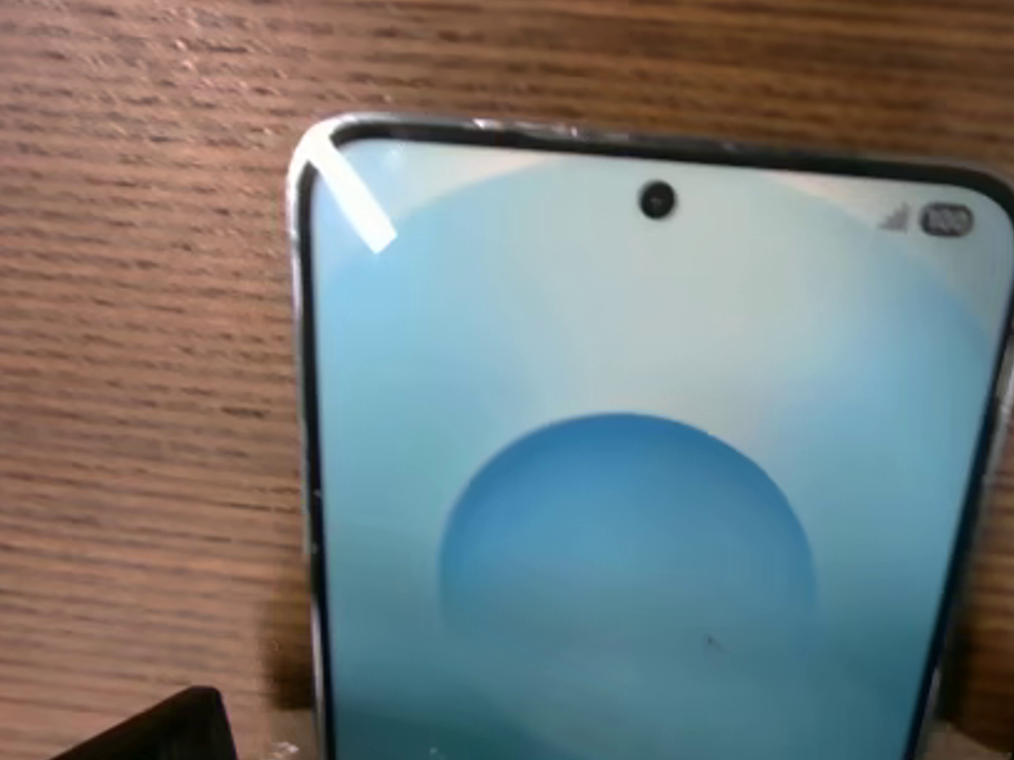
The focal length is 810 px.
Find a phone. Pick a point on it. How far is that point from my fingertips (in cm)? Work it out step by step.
Where the fingertips would meet: at (621, 733), depth: about 9.5 cm
Phone: at (659, 343), depth: about 7.7 cm
Forward = object depth - fingertip depth = 7.7 - 9.5 = -1.8 cm
Right of the fingertips: about 0.4 cm
Down from the fingertips: about -4.4 cm
Total distance = sqrt(forward^2 + right^2 + down^2) = sqrt((-1.8)^2 + 0.4^2 + (-4.4)^2) = 4.8 cm
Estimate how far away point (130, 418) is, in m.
0.093
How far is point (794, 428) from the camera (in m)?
0.080
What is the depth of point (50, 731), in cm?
10.7
